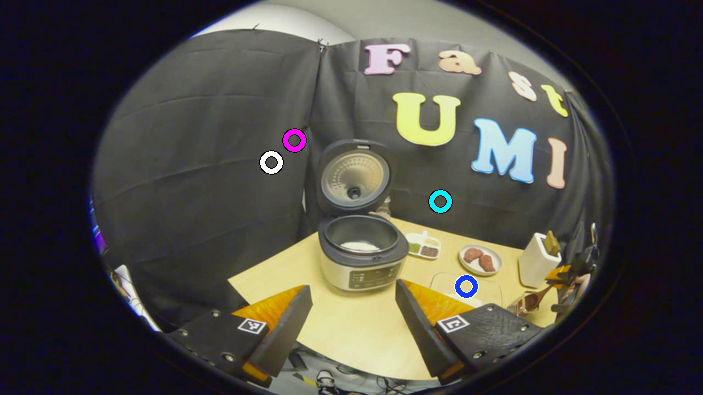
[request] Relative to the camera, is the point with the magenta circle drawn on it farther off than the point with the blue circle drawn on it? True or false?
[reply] True.
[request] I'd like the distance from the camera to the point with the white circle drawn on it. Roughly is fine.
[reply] 89 cm.
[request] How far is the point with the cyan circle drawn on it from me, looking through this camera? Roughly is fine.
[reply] 86 cm.
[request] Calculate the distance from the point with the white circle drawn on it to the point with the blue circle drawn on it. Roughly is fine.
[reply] 113 cm.
